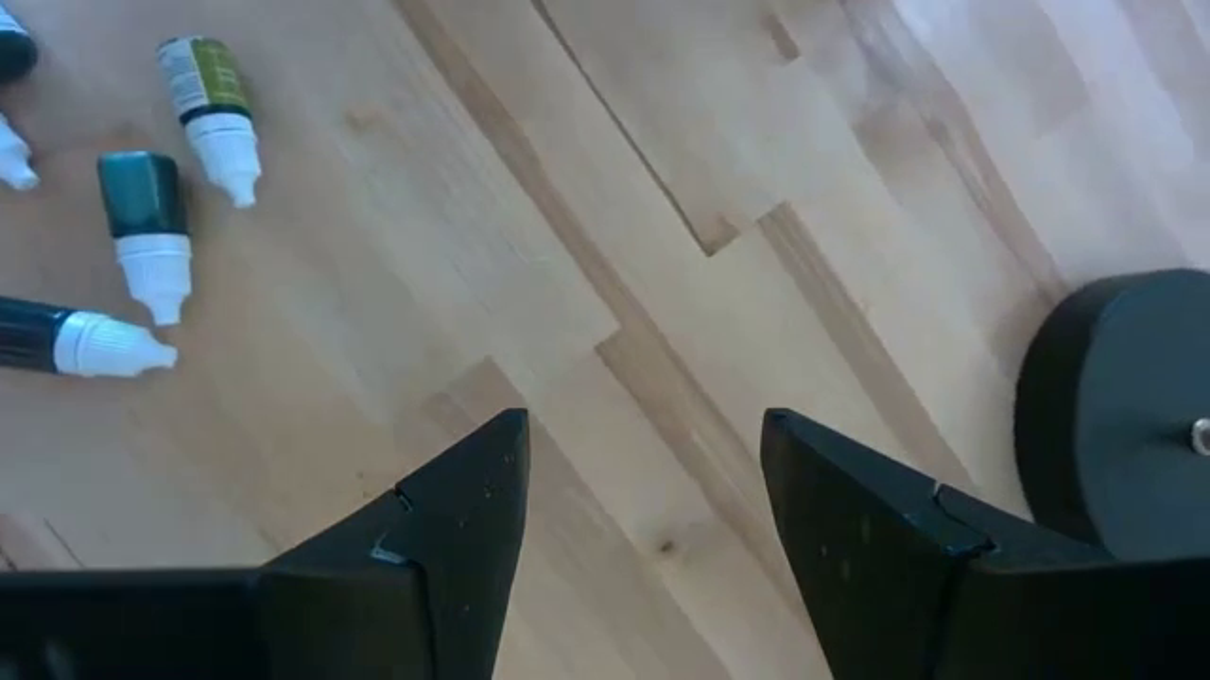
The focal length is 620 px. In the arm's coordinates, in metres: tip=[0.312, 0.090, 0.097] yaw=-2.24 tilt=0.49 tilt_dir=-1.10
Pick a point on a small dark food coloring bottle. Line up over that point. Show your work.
Small dark food coloring bottle: pixel (57, 340)
Spot straight below the gripper: (567, 416)
Error right in the picture ~ -0.141 m
Error up in the picture ~ 0.021 m
Picture right, in the arm's axes = (cos(yaw), sin(yaw)) = (cos(-2.24), sin(-2.24)) = (-0.620, -0.784)
Picture up, in the arm's axes = (-sin(yaw), cos(yaw)) = (0.784, -0.620)
Move = error right * picture right + error up * picture up = -0.141 * (-0.620, -0.784) + 0.021 * (0.784, -0.620) = (0.104, 0.098) m
Target = tip + move = (0.312, 0.090) + (0.104, 0.098) = (0.416, 0.188) m
Length of the move = sqrt(0.104**2 + 0.098**2) = 0.143 m
Lined up to begin with (within 0.02 m)? 0.143 >= 0.02, so no
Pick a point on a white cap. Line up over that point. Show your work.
White cap: pixel (110, 348)
Spot straight below the gripper: (567, 416)
Error right in the picture ~ -0.129 m
Error up in the picture ~ 0.020 m
Picture right, in the arm's axes = (cos(yaw), sin(yaw)) = (cos(-2.24), sin(-2.24)) = (-0.620, -0.784)
Picture up, in the arm's axes = (-sin(yaw), cos(yaw)) = (0.784, -0.620)
Move = error right * picture right + error up * picture up = -0.129 * (-0.620, -0.784) + 0.020 * (0.784, -0.620) = (0.096, 0.089) m
Target = tip + move = (0.312, 0.090) + (0.096, 0.089) = (0.408, 0.179) m
Length of the move = sqrt(0.096**2 + 0.089**2) = 0.131 m
Lined up to begin with (within 0.02 m)? 0.131 >= 0.02, so no
